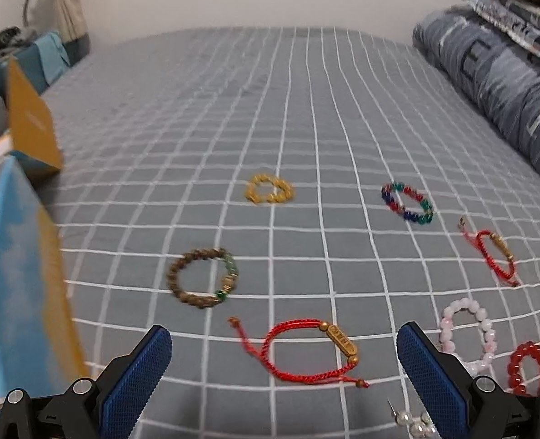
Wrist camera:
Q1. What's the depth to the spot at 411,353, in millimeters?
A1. Around 89 millimeters.

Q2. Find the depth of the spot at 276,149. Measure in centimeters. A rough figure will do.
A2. I'd estimate 38 centimeters.

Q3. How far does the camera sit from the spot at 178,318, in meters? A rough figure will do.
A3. Approximately 0.20 meters.

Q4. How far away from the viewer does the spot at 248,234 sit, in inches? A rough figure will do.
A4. Roughly 10 inches from the viewpoint.

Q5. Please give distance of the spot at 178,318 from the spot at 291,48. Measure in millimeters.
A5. About 877 millimeters.

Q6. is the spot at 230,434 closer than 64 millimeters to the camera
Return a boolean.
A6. false

